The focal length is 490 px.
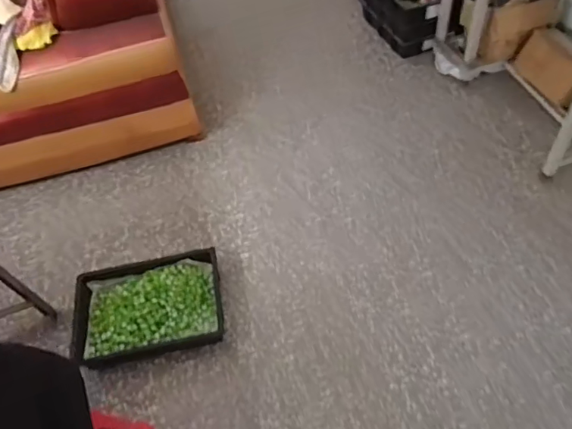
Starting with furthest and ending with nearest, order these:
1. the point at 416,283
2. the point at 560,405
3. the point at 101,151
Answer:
the point at 101,151, the point at 416,283, the point at 560,405

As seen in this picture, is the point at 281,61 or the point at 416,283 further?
the point at 281,61

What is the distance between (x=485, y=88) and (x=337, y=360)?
115.3 centimetres

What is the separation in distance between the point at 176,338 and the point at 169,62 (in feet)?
2.901

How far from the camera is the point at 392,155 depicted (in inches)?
68.89

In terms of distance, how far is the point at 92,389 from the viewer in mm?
1373

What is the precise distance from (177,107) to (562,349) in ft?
4.794

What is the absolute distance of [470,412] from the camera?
1243 millimetres

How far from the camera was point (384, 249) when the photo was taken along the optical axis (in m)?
1.562

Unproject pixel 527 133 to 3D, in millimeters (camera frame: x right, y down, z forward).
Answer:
(844, -285, 1665)

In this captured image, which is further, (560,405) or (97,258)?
(97,258)

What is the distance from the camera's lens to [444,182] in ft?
5.386

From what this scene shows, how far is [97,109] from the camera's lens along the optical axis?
1.699 m

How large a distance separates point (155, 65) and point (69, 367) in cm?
105.1

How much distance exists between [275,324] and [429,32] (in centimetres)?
127.4

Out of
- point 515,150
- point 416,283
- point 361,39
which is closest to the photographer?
point 416,283

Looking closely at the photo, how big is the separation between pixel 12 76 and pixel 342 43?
125.8 centimetres

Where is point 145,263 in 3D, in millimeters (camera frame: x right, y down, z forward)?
(-450, 157, 1593)

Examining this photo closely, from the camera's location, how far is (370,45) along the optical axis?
2064mm

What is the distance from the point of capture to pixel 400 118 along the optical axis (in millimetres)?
1852

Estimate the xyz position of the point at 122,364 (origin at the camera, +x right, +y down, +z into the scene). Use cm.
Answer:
(-46.2, 42.5, 140.3)

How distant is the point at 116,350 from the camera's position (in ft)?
4.650

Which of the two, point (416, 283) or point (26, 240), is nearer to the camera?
point (416, 283)
